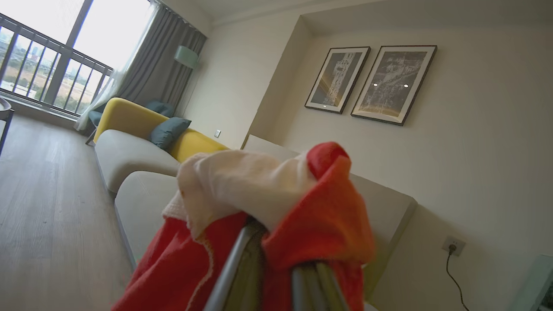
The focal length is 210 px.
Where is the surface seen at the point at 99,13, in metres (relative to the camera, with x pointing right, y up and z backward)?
(-2.216, 1.770, -2.565)

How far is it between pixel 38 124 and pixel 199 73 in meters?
1.876

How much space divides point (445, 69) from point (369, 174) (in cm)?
77.0

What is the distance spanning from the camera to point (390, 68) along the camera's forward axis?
4.852ft

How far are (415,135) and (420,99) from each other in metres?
0.235

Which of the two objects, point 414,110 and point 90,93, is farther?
point 90,93

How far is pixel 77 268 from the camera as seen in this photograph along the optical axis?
0.836 metres

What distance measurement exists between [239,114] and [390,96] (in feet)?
4.290

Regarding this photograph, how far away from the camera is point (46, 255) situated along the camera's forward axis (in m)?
0.826

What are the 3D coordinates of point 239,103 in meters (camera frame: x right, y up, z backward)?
(-0.364, 0.517, -2.149)

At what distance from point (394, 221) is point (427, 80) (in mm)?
915

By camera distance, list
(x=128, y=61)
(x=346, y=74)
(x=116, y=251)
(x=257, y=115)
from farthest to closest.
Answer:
(x=128, y=61) > (x=257, y=115) > (x=346, y=74) > (x=116, y=251)

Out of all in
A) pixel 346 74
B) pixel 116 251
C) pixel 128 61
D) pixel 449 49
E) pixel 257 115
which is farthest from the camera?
pixel 128 61

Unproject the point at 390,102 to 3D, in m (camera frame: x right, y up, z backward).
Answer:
(0.762, 0.345, -1.413)

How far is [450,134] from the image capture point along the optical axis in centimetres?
114.1

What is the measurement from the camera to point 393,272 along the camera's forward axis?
3.662 feet

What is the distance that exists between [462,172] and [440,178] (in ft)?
0.332

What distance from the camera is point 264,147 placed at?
69.95 inches

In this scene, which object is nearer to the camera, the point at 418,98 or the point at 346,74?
the point at 418,98

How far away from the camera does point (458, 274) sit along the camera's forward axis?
3.169 ft

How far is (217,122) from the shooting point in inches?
91.54

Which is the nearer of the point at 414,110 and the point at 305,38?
the point at 414,110

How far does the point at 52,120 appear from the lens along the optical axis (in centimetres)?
240.2
